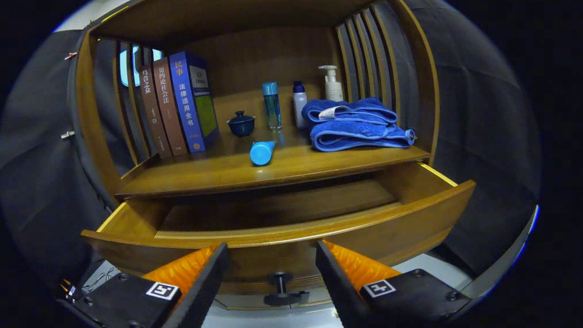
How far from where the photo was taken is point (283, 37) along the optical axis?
44.0cm

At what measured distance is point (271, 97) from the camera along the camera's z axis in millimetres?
421

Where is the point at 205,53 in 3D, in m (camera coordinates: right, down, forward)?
(-0.243, -0.382, 0.426)

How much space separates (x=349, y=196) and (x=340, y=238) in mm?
208

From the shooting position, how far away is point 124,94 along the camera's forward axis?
24.3cm

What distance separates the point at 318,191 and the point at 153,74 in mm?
451

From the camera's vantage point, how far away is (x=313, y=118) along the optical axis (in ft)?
0.989

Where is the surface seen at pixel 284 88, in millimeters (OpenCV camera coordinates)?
(-17, -253, 511)

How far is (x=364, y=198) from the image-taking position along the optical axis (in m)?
0.320

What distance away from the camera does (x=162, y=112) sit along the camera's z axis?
1.068ft

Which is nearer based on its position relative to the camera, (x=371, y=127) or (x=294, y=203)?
(x=371, y=127)

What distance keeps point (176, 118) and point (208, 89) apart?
0.175 metres

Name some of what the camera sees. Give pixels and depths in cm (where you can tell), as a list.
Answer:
- folded blue towel (353, 125): 26.9 cm
- pump bottle (331, 83): 43.3 cm
- countertop (220, 172): 26.0 cm
- light-blue cylinder (262, 153): 25.7 cm
- white bottle (299, 104)
- drawer knob (279, 287)

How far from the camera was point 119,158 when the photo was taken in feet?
2.490

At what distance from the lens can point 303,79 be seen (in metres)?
0.505

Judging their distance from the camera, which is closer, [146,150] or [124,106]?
[124,106]

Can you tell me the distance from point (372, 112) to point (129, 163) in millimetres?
1183

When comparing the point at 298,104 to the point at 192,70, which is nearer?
the point at 192,70
